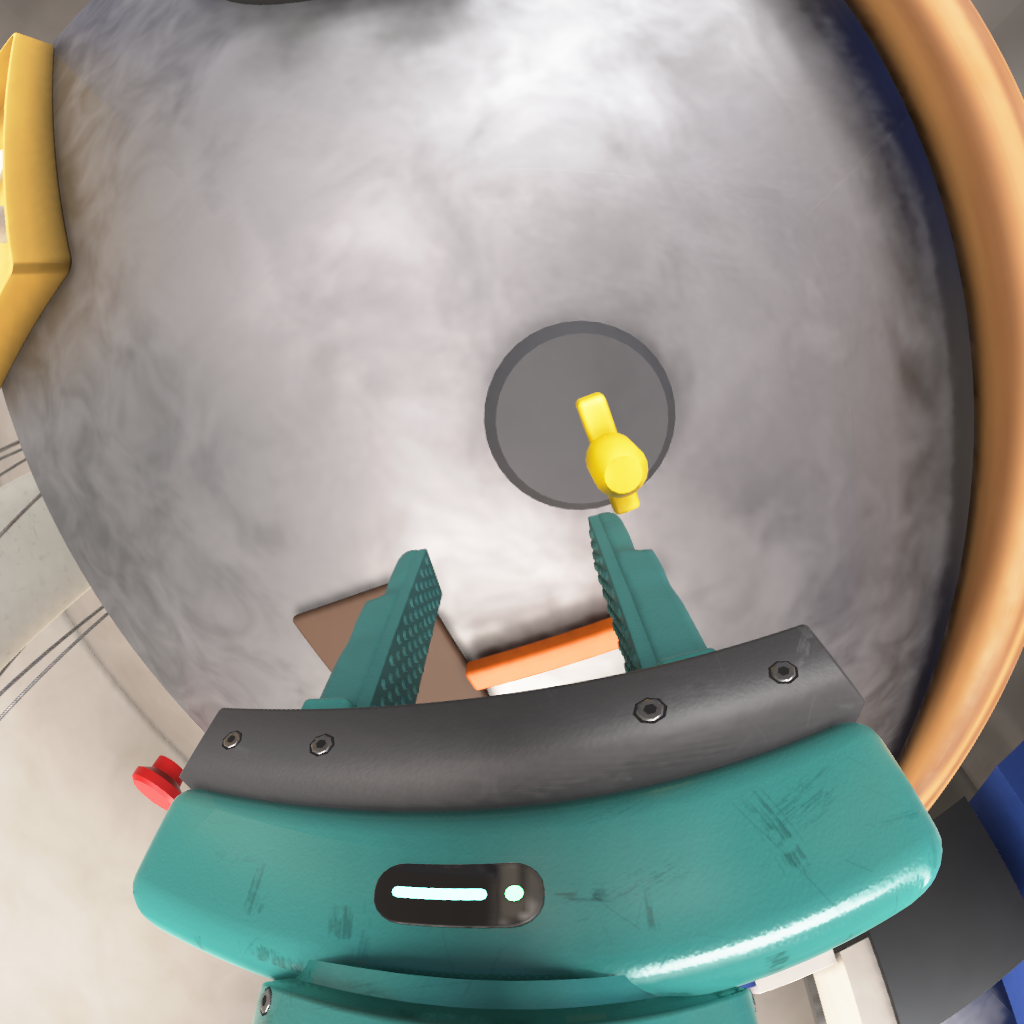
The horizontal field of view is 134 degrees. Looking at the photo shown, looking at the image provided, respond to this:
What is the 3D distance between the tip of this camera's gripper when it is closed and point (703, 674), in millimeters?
99

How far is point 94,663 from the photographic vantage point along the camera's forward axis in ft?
4.306

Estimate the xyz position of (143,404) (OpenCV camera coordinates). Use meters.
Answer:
(-0.242, -0.071, 0.210)

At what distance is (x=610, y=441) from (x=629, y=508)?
0.031 meters

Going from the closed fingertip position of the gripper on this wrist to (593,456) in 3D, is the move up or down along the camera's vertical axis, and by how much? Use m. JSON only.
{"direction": "up", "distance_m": 0.033}

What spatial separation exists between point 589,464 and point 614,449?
0.040 feet

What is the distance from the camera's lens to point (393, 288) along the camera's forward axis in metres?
0.192

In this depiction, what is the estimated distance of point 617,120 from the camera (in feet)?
0.505

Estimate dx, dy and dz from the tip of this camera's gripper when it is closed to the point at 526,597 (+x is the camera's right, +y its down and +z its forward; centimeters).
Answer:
(0.9, 3.6, 10.9)

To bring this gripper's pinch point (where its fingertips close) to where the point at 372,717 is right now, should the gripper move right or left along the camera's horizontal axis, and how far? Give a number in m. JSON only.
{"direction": "left", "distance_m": 0.023}

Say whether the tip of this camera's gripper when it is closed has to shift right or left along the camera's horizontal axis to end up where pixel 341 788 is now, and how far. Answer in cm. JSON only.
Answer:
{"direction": "left", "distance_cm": 2.4}

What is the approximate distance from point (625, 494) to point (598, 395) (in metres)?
0.034

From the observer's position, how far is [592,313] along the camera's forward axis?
19.7 centimetres

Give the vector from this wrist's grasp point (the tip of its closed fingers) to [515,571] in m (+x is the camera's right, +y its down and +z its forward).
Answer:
(0.002, 0.019, 0.102)

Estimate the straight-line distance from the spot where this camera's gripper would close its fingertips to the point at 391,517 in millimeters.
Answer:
112

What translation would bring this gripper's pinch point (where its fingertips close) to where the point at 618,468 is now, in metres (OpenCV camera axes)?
(0.032, -0.029, -0.023)

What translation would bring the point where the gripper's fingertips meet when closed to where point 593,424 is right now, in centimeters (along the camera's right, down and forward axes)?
(2.7, -4.5, -1.1)

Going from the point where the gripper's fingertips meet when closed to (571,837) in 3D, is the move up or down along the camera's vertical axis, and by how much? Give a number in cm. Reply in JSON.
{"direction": "down", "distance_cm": 2.0}

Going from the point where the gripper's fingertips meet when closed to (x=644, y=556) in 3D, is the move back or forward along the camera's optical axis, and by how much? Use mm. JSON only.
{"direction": "back", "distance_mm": 39}

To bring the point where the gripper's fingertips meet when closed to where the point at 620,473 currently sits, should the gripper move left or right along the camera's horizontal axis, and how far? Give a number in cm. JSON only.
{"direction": "right", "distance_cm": 3.3}
